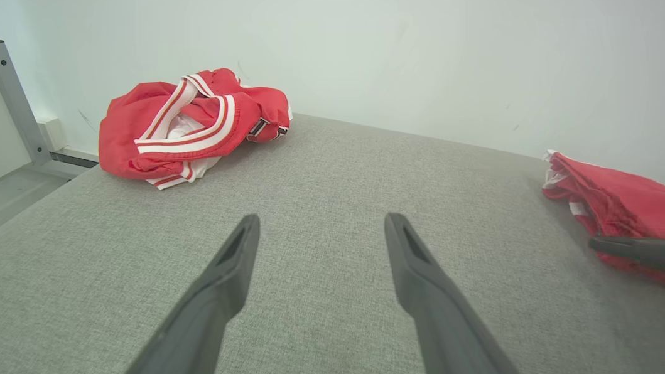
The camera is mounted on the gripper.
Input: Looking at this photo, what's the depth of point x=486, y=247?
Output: approximately 261 mm
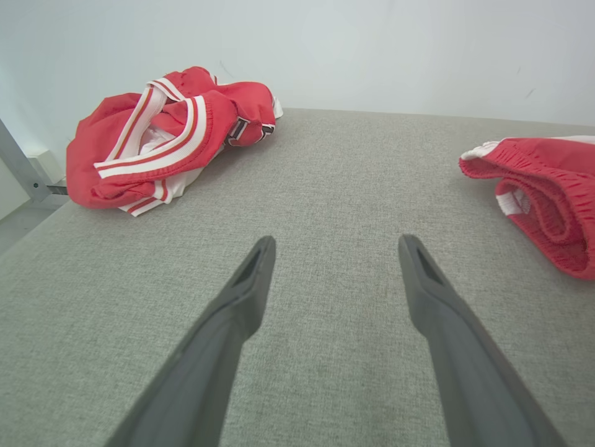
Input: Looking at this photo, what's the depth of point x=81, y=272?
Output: approximately 237 mm
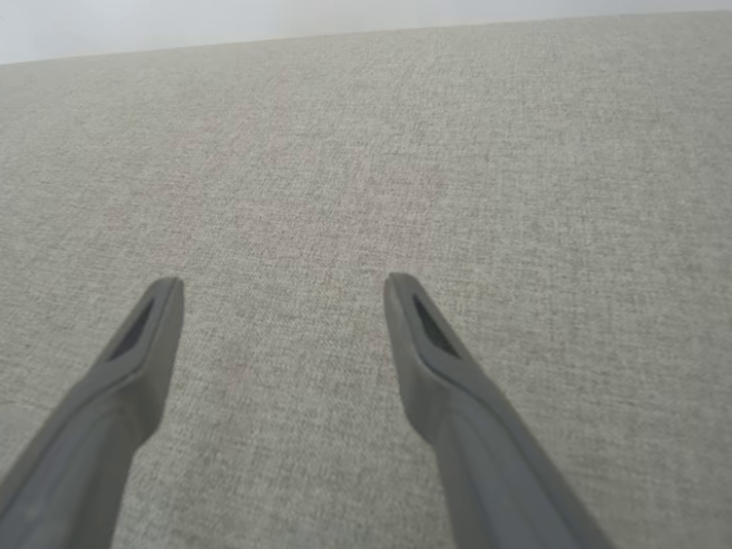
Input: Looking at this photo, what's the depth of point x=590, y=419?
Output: approximately 109 mm
